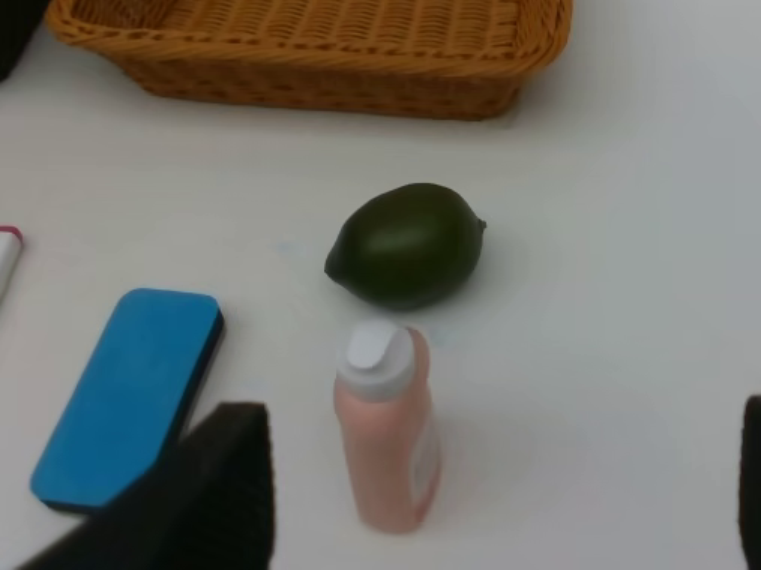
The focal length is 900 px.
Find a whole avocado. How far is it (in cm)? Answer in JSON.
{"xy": [407, 243], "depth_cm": 42.0}
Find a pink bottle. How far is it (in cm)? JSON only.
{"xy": [388, 426], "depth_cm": 31.1}
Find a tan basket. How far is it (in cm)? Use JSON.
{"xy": [302, 75], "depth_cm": 49.8}
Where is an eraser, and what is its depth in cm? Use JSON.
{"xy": [128, 395], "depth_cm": 39.8}
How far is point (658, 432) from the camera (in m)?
0.407
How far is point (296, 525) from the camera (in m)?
0.380
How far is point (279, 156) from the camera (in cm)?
51.5
